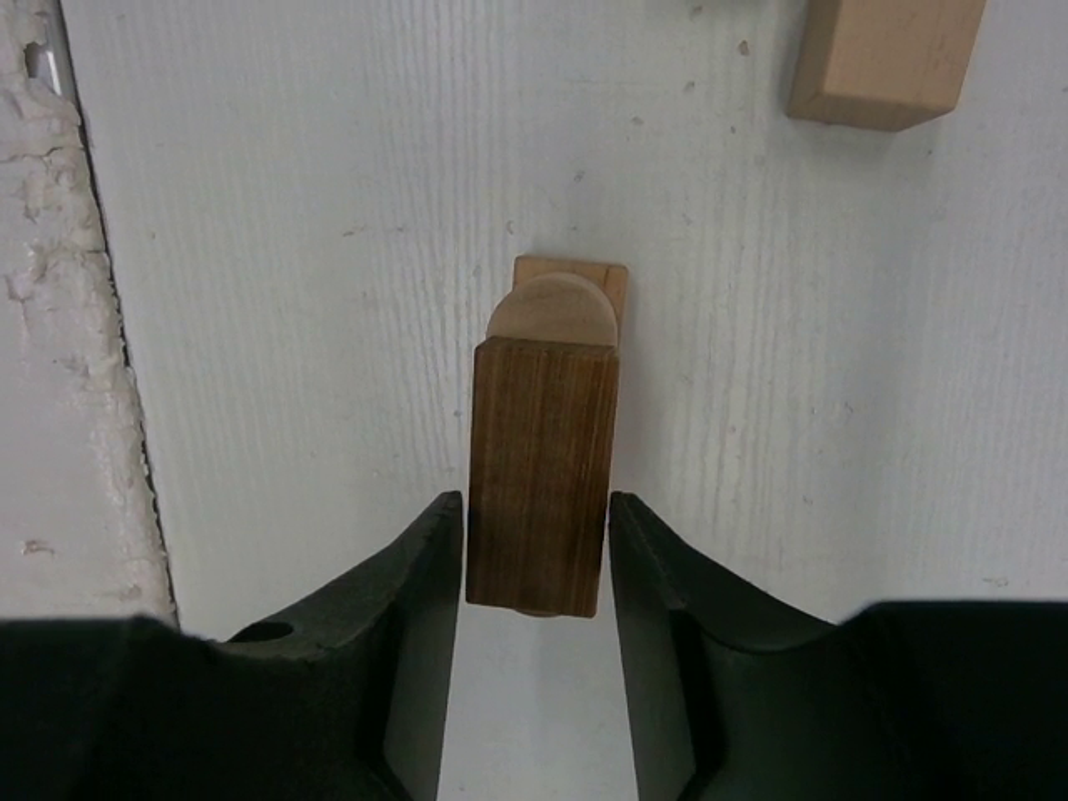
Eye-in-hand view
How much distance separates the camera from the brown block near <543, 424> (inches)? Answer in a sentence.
The brown block near <543, 424> is at a depth of 5.3 in.
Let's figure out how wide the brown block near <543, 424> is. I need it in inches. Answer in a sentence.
In reality, the brown block near <543, 424> is 1.1 in wide.
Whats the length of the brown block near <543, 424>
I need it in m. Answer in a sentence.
The actual length of the brown block near <543, 424> is close to 0.059 m.
